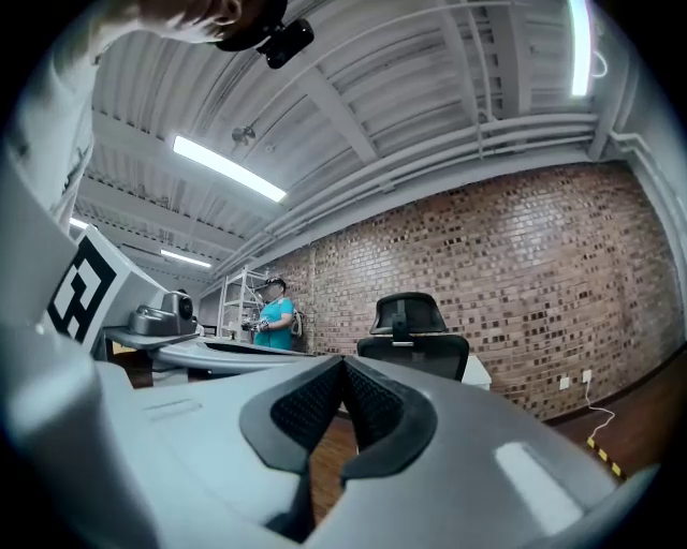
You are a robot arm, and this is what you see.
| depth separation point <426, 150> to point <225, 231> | 4.9ft. |
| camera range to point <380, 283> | 5.4ft. |
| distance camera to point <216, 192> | 5.5ft. |
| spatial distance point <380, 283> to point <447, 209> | 3.4ft. |
